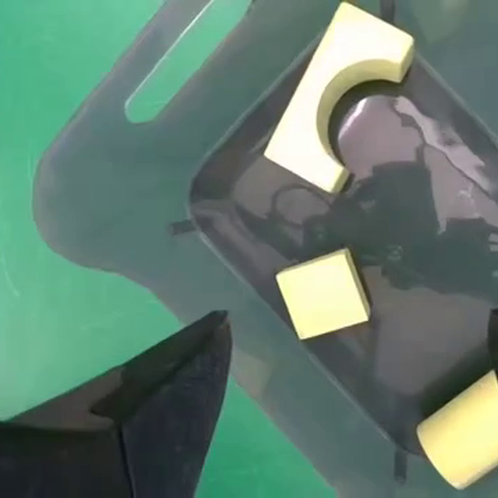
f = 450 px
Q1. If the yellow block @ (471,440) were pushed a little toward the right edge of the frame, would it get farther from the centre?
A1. Yes

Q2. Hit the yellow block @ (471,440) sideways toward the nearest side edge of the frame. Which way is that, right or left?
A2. Right

